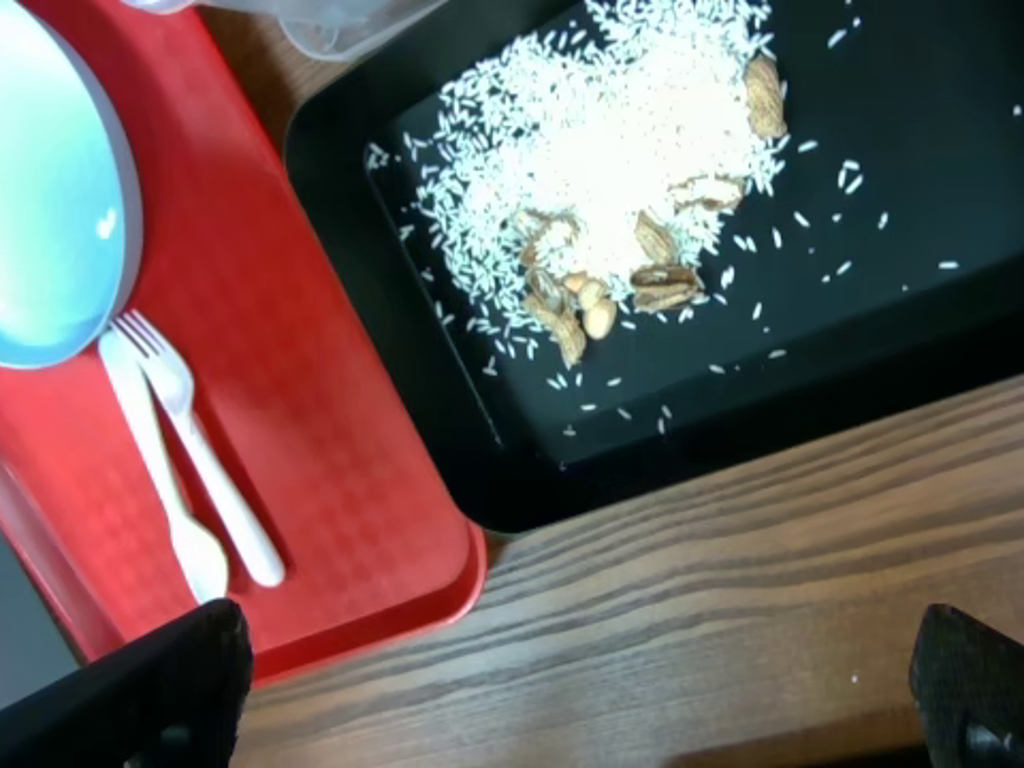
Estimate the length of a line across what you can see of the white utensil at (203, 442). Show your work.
Physical span ≈ 15.8 cm
Opposite edges: (133, 312), (279, 582)
Apparent span = √((279 − 133)² + (582 − 312)²) = 307 px
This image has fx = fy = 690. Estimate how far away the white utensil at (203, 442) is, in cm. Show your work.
Distance = focal length × physical span / apparent span = 690 × 15.8 / 307 = 35.5 cm
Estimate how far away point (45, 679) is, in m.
0.435
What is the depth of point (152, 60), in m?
0.307
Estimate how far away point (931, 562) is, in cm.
28.1
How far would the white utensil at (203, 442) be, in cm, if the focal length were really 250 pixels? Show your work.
Distance = focal length × physical span / apparent span = 250 × 15.8 / 307 = 12.9 cm
